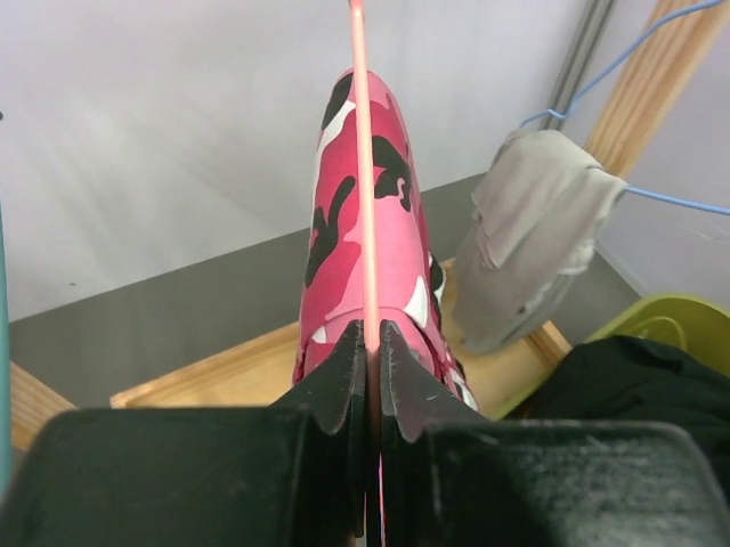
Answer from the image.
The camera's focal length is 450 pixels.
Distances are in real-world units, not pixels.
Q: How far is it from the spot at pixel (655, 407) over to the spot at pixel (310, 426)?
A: 403 millimetres
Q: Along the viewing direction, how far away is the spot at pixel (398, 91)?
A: 655 millimetres
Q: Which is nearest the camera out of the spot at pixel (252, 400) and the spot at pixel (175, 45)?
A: the spot at pixel (175, 45)
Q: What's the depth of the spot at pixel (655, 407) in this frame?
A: 354 millimetres
